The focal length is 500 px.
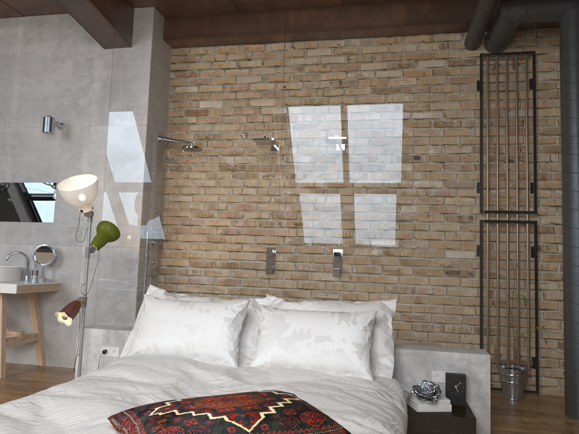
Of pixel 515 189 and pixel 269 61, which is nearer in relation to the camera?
pixel 269 61

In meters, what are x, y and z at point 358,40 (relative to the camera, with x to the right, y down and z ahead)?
(0.50, -1.28, 3.64)

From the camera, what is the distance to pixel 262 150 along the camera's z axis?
371 centimetres

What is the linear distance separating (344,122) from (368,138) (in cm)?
21

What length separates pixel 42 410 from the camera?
6.71ft

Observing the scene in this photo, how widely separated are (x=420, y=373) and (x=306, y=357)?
2.62 ft

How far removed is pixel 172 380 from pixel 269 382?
0.51 meters

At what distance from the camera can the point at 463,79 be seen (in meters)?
3.47

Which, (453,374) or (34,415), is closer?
(34,415)

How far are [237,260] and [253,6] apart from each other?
193 cm

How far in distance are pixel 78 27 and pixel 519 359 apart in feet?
16.4

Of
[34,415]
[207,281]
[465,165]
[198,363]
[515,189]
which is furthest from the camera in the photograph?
[515,189]

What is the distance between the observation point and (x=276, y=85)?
3.73m

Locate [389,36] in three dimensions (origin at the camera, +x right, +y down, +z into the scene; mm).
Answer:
(720, -1296, 3597)

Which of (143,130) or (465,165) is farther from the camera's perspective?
(143,130)

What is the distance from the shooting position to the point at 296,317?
9.89 ft

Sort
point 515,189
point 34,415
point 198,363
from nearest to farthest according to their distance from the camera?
1. point 34,415
2. point 198,363
3. point 515,189

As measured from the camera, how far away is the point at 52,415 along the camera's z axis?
6.51 ft

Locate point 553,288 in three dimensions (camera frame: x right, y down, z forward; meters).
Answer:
(2.21, 0.60, 4.19)

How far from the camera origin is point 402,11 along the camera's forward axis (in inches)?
142

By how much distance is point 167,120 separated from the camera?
388 cm

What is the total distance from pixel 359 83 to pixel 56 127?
2980 millimetres

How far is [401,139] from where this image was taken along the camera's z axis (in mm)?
3512
